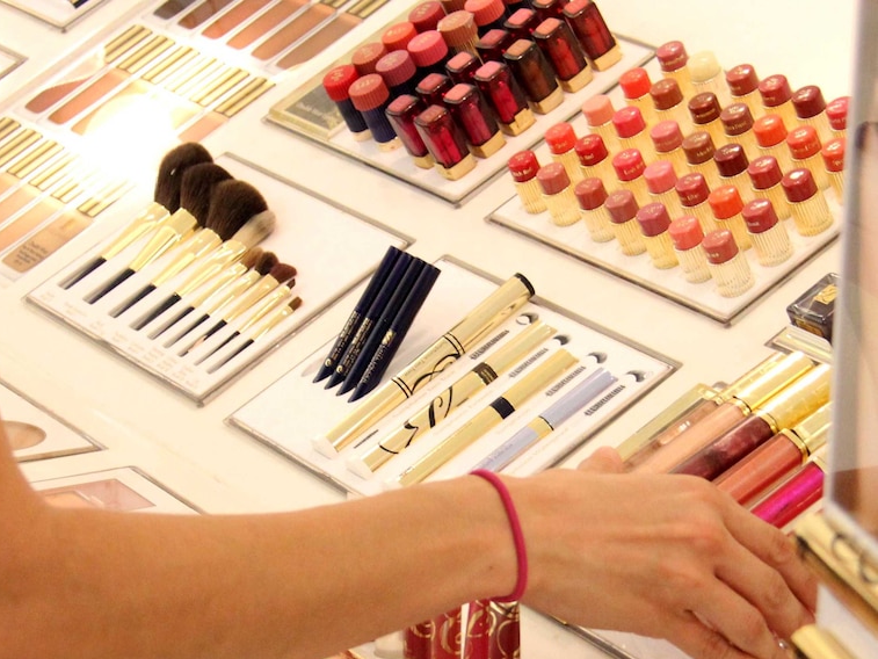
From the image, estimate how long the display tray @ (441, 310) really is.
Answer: 25 cm
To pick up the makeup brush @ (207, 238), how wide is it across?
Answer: 3 cm
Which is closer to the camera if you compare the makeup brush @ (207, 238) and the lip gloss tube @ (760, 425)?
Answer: the lip gloss tube
